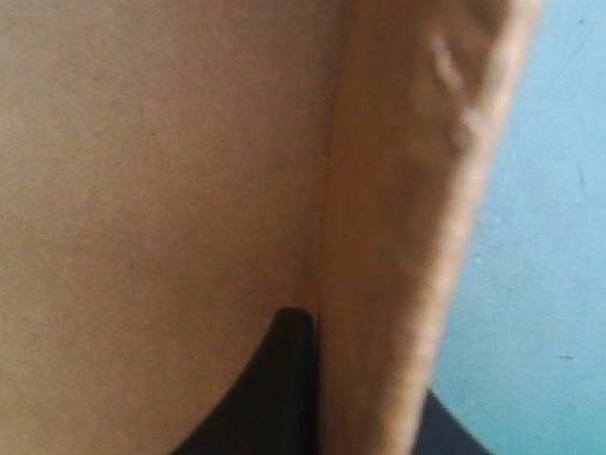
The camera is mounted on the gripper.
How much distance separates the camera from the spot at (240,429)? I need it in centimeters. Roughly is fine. From the viewpoint of this photo, the spot at (240,429) is 8 cm away.
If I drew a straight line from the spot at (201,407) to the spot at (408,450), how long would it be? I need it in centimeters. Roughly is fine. The actual distance between the spot at (201,407) and the spot at (408,450) is close to 11 cm.
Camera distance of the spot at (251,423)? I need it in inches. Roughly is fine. The camera sees the spot at (251,423) at a depth of 3 in.
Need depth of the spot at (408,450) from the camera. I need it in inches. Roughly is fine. The spot at (408,450) has a depth from the camera of 3 in.
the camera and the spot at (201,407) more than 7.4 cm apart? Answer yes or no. yes
